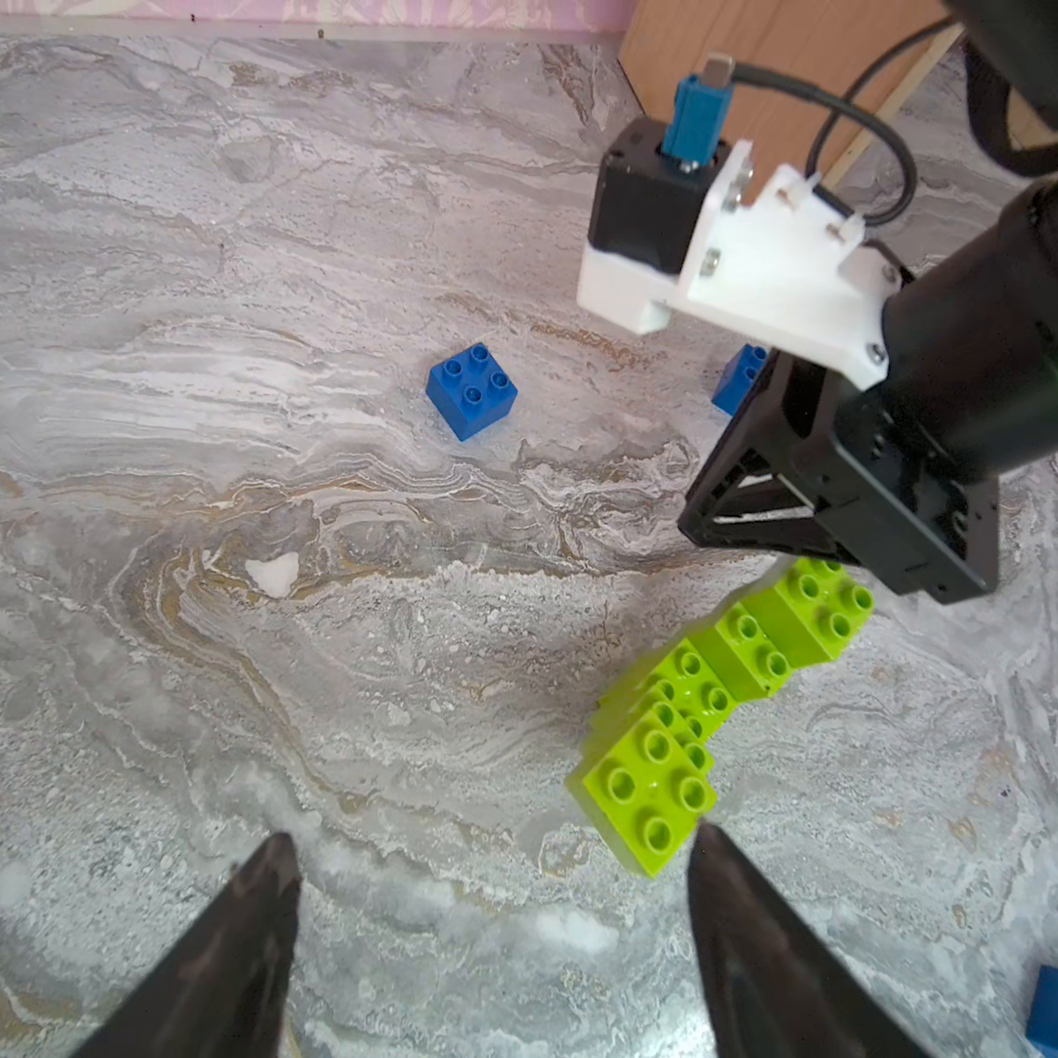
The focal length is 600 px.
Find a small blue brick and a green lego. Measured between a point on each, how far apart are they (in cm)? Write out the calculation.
Small blue brick: pixel (471, 391), depth ≈ 28.0 cm
Green lego: pixel (641, 787), depth ≈ 17.6 cm
Difference across the image ≈ 14.2 cm
Depth difference = 28.0 − 17.6 = 10.4 cm
Total distance = √(difference across the image² + depth difference²) = √(14.2² + 10.4²) = 17.6 cm
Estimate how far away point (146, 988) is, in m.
0.065
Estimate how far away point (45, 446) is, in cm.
24.8
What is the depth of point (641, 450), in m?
0.319
